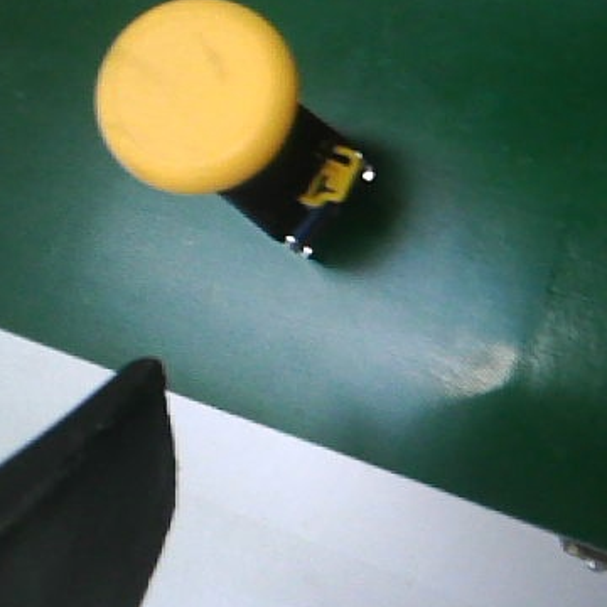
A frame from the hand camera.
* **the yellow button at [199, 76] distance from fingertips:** 0.070 metres
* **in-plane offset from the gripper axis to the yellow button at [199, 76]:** 0.040 metres left, 0.038 metres up
